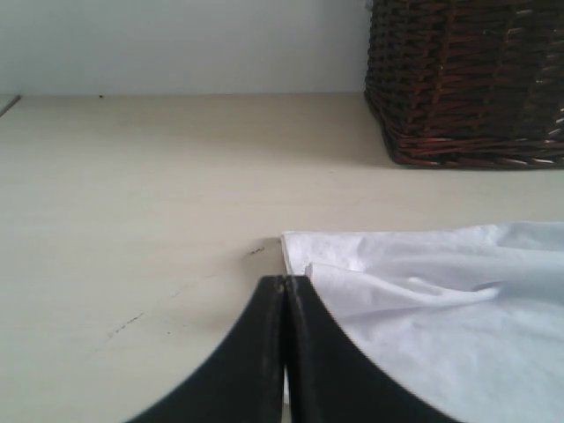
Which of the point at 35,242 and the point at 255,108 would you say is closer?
the point at 35,242

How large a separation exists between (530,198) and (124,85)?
571 millimetres

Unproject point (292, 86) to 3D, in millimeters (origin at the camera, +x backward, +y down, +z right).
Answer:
(-681, -165, 18)

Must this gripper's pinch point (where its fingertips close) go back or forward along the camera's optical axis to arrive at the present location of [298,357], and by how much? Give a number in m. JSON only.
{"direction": "back", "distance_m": 0.040}

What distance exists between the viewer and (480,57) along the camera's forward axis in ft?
1.370

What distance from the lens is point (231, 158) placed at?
525mm

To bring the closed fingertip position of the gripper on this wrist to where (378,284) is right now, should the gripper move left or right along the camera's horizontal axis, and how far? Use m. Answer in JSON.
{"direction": "right", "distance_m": 0.076}

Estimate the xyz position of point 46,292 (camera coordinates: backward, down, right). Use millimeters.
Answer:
(-351, 80, -187)

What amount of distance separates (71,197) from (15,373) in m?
0.206

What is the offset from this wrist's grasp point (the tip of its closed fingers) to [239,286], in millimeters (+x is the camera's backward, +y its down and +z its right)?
(-234, 45, -35)

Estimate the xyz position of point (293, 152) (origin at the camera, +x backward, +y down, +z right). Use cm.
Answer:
(-53.8, -5.0, 1.6)

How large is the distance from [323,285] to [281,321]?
257 mm

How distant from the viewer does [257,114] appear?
0.626 metres

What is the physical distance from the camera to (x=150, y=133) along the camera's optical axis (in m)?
0.578

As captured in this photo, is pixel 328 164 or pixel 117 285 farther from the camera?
pixel 328 164

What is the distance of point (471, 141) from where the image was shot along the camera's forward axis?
1.572 ft

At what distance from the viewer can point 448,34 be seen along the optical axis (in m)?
0.409

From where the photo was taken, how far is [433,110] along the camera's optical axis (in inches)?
18.15

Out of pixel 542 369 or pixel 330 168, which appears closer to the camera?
pixel 542 369

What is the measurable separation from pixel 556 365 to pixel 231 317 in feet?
0.734

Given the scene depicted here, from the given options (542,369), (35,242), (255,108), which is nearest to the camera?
(542,369)

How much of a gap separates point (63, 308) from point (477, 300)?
1.039ft

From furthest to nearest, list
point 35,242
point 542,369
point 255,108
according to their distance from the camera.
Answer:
point 255,108 → point 35,242 → point 542,369

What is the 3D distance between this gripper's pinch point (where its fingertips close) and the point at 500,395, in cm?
22.6

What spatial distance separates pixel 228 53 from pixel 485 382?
53.4 cm

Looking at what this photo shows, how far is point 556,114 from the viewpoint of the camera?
0.448 m

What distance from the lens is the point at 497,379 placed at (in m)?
0.282
